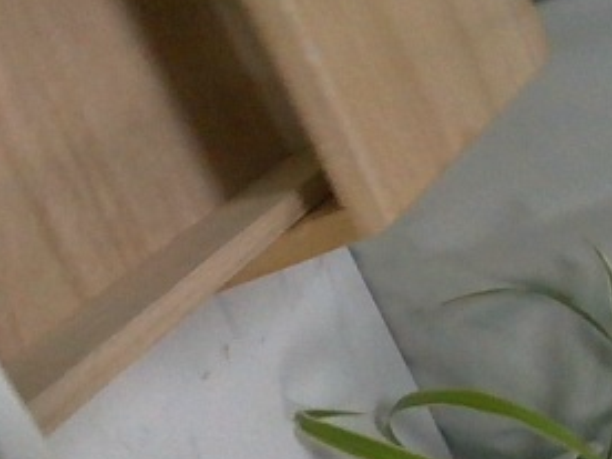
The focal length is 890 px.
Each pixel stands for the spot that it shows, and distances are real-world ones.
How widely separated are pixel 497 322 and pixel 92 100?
370 mm

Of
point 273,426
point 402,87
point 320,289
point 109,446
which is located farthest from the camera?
point 320,289

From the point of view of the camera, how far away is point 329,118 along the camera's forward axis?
25.6cm

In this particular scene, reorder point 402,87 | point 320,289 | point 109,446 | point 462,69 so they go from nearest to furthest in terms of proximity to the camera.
point 402,87 → point 462,69 → point 109,446 → point 320,289

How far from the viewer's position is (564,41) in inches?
19.80

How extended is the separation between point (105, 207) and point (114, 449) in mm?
169

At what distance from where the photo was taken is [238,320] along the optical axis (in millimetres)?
527

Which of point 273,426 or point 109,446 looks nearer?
point 109,446

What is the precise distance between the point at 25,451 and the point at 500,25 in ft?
1.127

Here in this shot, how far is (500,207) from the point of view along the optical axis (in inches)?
22.18

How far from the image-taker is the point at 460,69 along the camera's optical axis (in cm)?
36.4

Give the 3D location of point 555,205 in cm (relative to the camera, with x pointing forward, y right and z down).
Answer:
(54.6, 15.3, -1.4)

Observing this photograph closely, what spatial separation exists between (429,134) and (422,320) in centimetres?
33.1

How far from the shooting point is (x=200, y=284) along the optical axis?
0.760 feet

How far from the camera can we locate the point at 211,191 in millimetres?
340

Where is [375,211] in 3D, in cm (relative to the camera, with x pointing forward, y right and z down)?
(25.9, 2.0, -0.5)

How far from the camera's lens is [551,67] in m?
0.512

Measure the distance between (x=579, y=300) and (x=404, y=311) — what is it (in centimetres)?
12.6

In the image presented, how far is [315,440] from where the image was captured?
0.519 m

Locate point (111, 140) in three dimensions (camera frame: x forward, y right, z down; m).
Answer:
(0.309, -0.067, -0.030)

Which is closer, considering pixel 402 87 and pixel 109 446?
pixel 402 87

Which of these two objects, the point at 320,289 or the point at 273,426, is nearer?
the point at 273,426

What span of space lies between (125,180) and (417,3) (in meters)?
0.135
